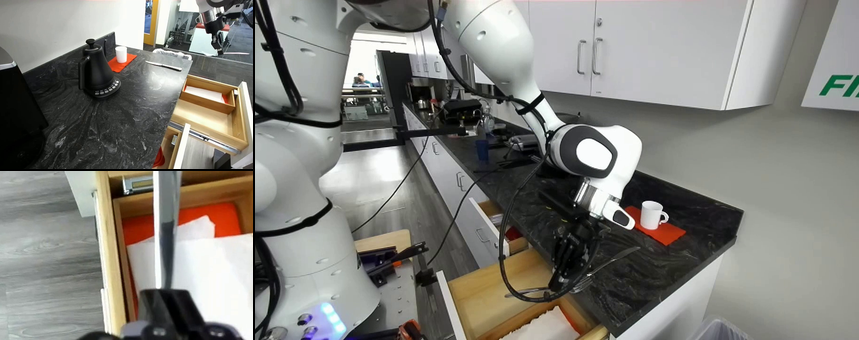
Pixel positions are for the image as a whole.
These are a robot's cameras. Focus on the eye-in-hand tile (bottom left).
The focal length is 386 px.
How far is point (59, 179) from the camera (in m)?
1.24
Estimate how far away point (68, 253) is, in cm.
118.5
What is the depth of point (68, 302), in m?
1.16
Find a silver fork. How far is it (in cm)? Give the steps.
Position in the image: (167, 188)
Endpoints: (153, 187), (180, 188)
Size in the image = sqrt((180 - 153)^2 + (188 - 187)^2) = 27 px
Real size ≈ 1.2 cm
Distance = focal length * real size / size in the image = 386 * 1.2 / 27 = 17.2 cm
